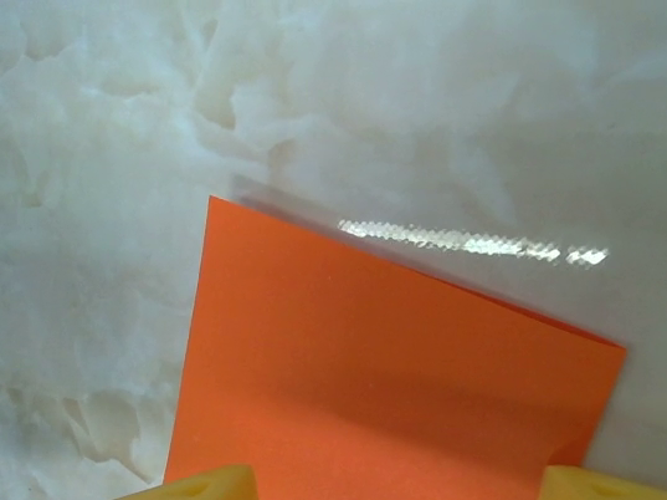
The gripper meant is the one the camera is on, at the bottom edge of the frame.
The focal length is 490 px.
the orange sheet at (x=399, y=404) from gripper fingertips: 1.7 cm
